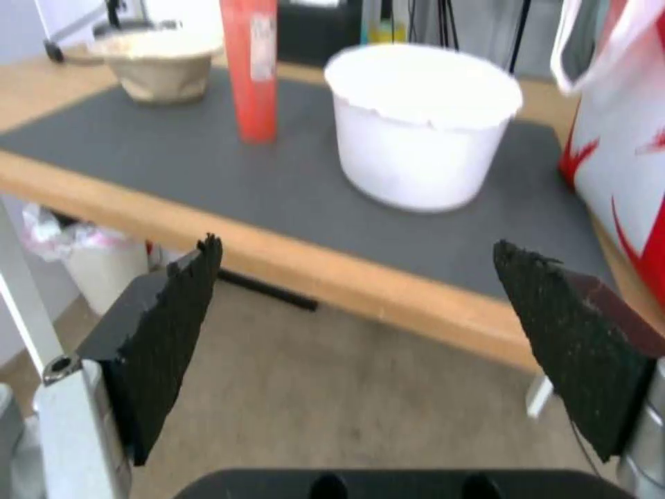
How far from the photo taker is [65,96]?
0.622m

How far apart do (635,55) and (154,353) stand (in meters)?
0.359

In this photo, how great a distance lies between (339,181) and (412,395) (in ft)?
2.893

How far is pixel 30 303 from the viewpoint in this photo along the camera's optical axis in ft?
2.359

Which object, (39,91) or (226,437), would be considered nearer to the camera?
(39,91)

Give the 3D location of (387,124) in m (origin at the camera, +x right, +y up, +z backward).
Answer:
(0.054, 0.093, -0.338)

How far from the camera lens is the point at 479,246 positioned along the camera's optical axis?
1.203ft

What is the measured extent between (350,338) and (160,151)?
0.951 metres

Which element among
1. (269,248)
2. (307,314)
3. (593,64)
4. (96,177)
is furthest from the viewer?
(307,314)

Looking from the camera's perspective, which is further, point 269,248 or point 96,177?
point 96,177

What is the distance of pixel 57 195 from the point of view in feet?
1.363

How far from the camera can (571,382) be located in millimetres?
91

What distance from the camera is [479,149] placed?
34.9 centimetres

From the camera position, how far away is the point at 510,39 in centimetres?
267.8

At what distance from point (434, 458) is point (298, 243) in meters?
0.884

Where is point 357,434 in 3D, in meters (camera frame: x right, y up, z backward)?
(0.075, -0.442, -1.060)

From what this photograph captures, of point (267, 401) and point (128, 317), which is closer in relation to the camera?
point (128, 317)

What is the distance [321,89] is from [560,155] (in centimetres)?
43.1

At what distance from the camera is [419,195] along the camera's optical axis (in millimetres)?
376

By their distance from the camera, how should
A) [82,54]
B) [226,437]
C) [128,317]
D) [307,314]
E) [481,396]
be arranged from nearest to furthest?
1. [128,317]
2. [82,54]
3. [226,437]
4. [481,396]
5. [307,314]

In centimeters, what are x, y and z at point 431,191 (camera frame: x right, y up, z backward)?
(10.8, 4.7, -37.2)

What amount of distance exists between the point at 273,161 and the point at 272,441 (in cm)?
77.7

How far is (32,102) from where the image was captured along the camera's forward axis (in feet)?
1.964
